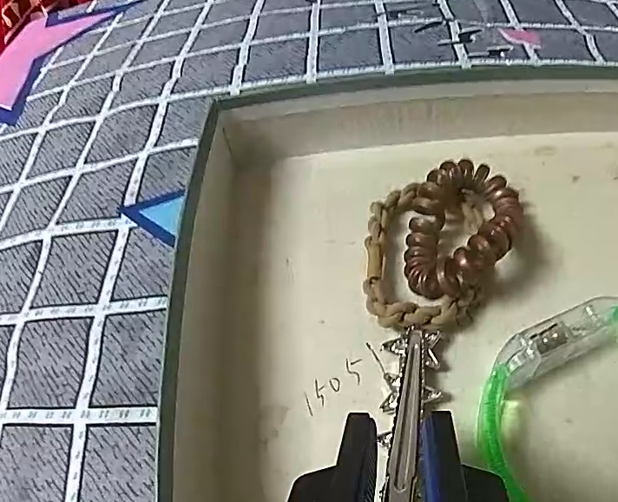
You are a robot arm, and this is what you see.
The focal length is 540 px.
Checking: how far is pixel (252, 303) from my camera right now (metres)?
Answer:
About 0.178 m.
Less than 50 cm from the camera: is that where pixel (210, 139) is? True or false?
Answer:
True.
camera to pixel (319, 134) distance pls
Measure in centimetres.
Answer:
About 21.3 cm.
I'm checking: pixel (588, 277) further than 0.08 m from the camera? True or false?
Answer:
True.
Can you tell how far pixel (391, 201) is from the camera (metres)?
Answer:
About 0.186 m.
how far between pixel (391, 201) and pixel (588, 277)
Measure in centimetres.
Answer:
About 7.3 cm.
